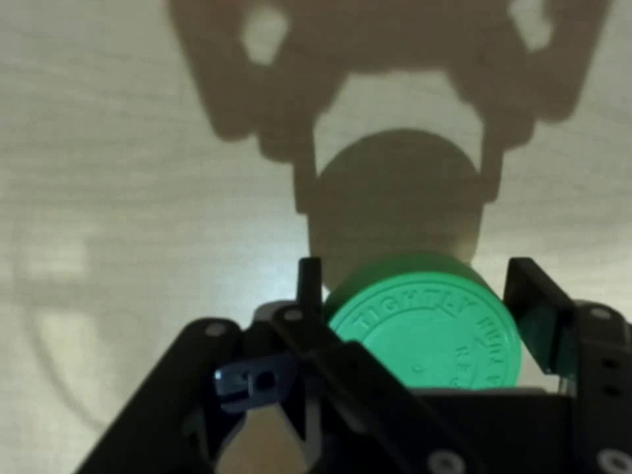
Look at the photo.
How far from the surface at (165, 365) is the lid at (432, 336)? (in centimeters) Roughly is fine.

8 cm

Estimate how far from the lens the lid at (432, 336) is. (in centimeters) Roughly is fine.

15 cm

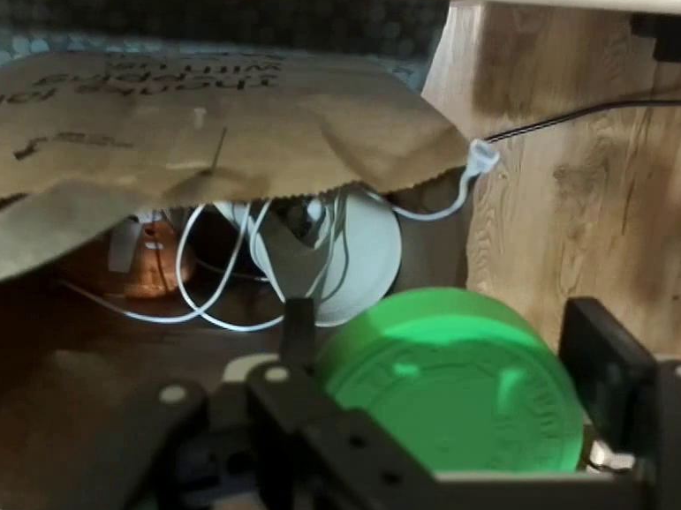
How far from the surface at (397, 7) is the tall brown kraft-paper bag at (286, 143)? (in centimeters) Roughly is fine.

36 cm

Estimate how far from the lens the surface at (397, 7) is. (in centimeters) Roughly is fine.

57 cm

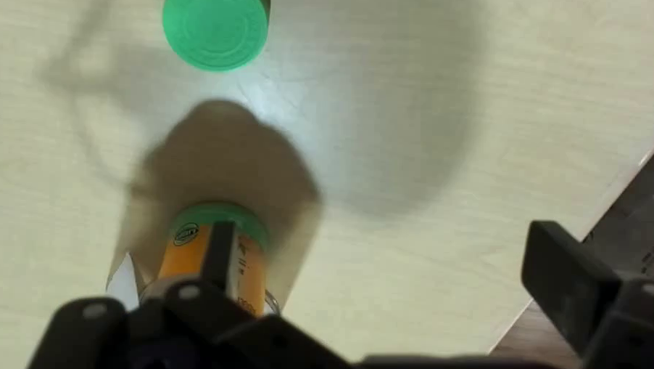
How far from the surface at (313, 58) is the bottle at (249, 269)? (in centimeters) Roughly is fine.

17 cm

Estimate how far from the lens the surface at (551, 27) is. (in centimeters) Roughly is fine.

38 cm

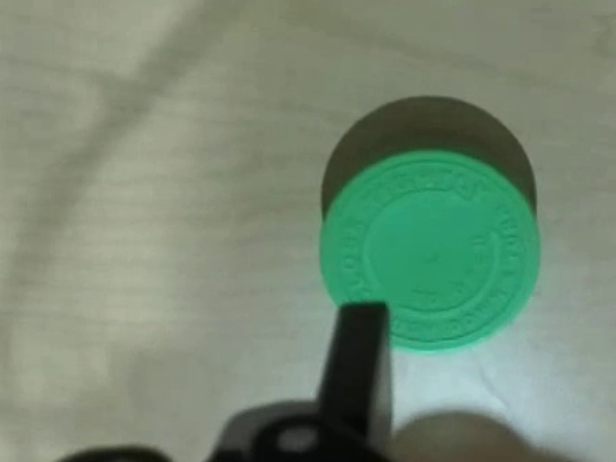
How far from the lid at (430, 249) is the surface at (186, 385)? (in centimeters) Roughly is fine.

10 cm

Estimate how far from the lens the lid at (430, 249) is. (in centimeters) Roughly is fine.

31 cm

